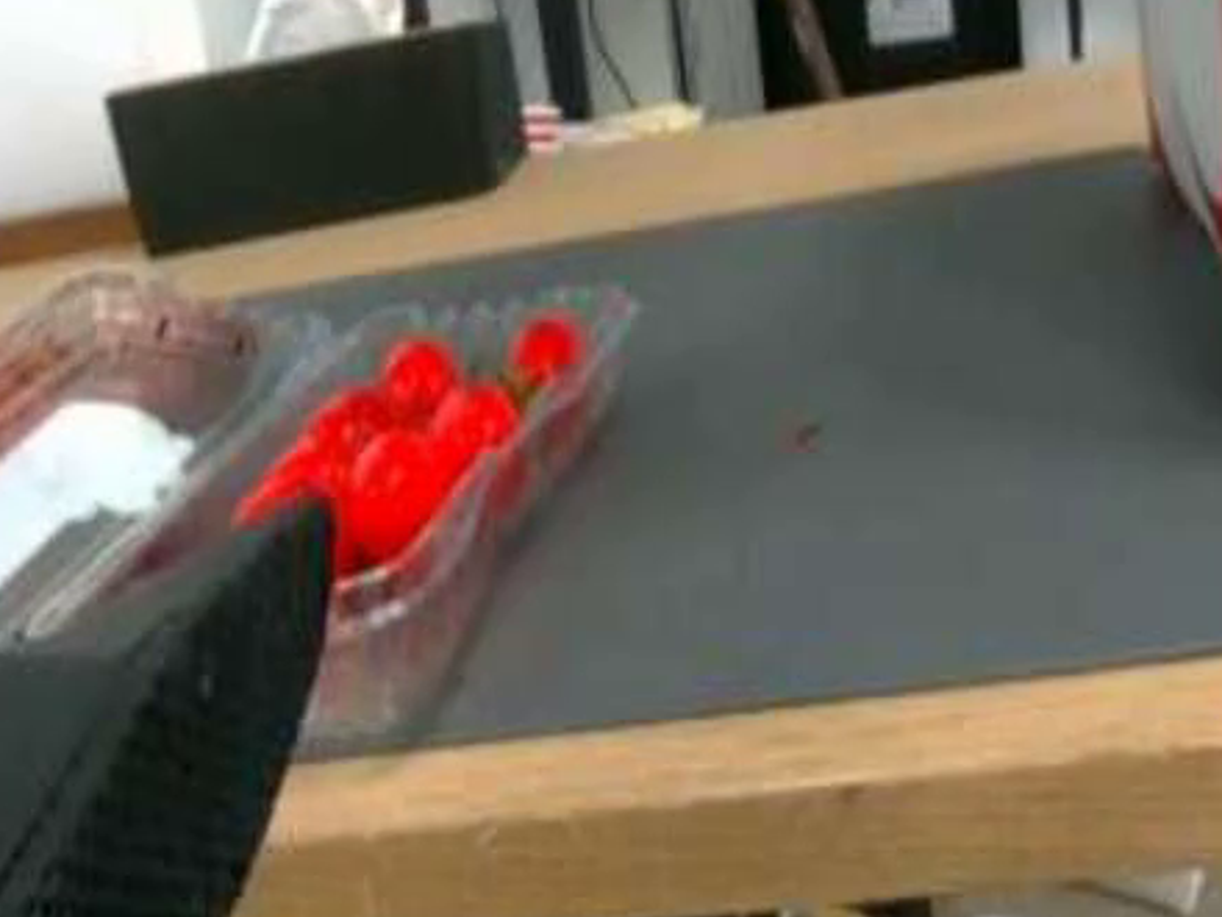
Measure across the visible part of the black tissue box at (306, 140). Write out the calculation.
Actual size ≈ 24.2 cm
Opposite edges: (127, 176), (519, 98)
Size in pixels = sqrt((519 - 127)^2 + (176 - 98)^2) = 400 px
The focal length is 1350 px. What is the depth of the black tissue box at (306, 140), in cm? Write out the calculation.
Distance from the camera = focal length * actual size / size in pixels = 1350 * 24.2 / 400 = 81.7 cm
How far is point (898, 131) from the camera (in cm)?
76.1
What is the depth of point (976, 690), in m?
0.28
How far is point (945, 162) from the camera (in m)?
0.69
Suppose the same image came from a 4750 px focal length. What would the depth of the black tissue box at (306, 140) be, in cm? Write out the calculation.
Distance from the camera = focal length * actual size / size in pixels = 4750 * 24.2 / 400 = 287.4 cm
